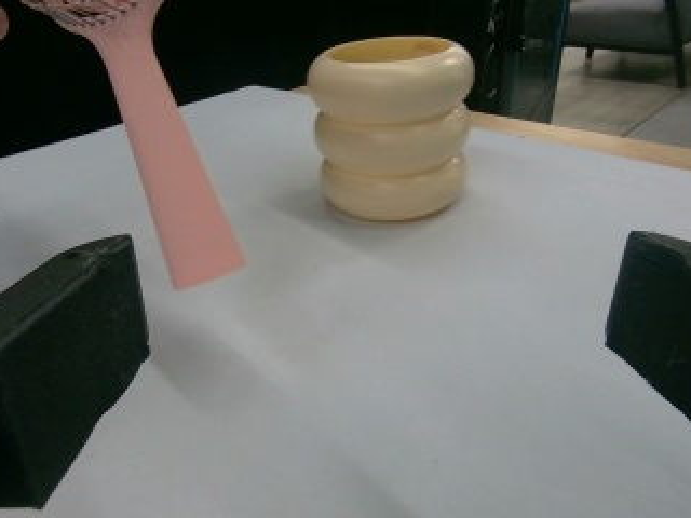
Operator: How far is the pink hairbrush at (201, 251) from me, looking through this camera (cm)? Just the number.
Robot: 18.7
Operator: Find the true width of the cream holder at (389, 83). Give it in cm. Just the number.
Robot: 9.6
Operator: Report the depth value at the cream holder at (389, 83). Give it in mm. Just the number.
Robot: 254
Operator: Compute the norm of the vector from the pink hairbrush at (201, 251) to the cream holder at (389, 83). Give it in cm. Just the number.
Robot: 14.1
